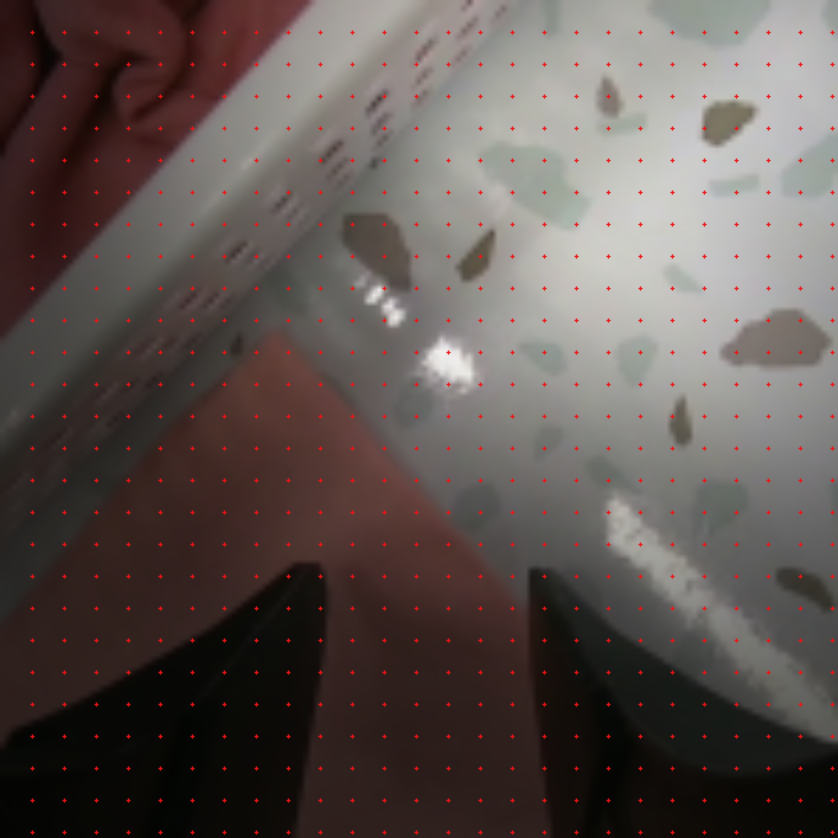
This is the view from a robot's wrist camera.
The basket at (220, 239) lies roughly 8 cm from the fingertips.
